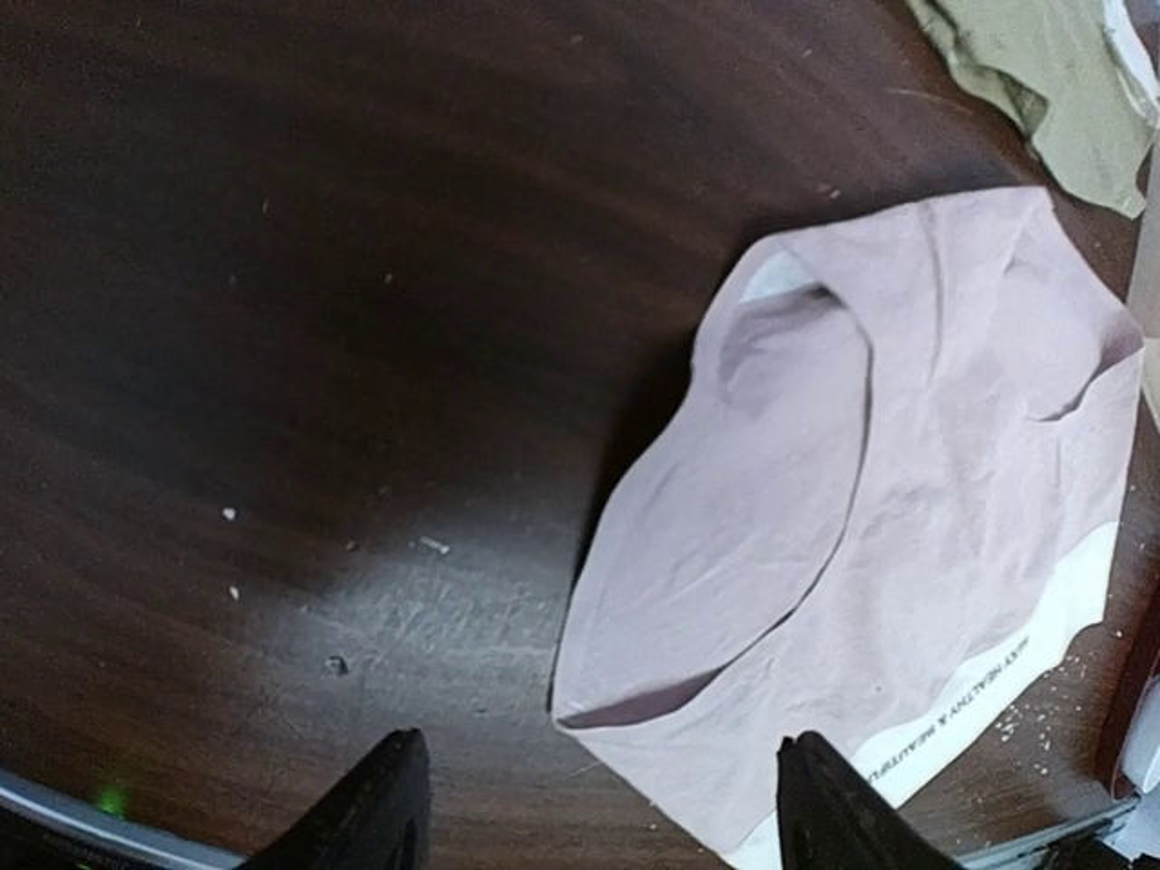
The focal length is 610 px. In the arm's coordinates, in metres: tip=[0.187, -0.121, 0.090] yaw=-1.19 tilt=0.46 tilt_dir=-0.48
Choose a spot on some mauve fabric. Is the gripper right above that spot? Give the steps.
Mauve fabric: pixel (899, 434)
Going straight down, the gripper lands at: (507, 600)
Offset right in the image ≈ 0.144 m
Offset up in the image ≈ 0.042 m
Image right, in the arm's axes = (cos(yaw), sin(yaw)) = (cos(-1.19), sin(-1.19)) = (0.372, -0.928)
Image up, in the arm's axes = (-sin(yaw), cos(yaw)) = (0.928, 0.372)
Move = offset right × image right + offset up × image up = 0.144 × (0.372, -0.928) + 0.042 × (0.928, 0.372) = (0.093, -0.118) m
Target = tip + move = (0.187, -0.121) + (0.093, -0.118) = (0.280, -0.239) m
Distance to move = √(0.093² + (-0.118)²) = 0.150 m
Lined up (within 0.02 m)? 0.150 ≥ 0.02, so no
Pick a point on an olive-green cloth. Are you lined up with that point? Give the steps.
Olive-green cloth: pixel (1041, 58)
Going straight down, the gripper lands at: (507, 600)
Offset right in the image ≈ 0.261 m
Offset up in the image ≈ 0.229 m
Image right, in the arm's axes = (cos(yaw), sin(yaw)) = (cos(-1.19), sin(-1.19)) = (0.372, -0.928)
Image up, in the arm's axes = (-sin(yaw), cos(yaw)) = (0.928, 0.372)
Move = offset right × image right + offset up × image up = 0.261 × (0.372, -0.928) + 0.229 × (0.928, 0.372) = (0.310, -0.157) m
Target = tip + move = (0.187, -0.121) + (0.310, -0.157) = (0.497, -0.278) m
Distance to move = √(0.310² + (-0.157)²) = 0.347 m
Lined up (within 0.02 m)? 0.347 ≥ 0.02, so no
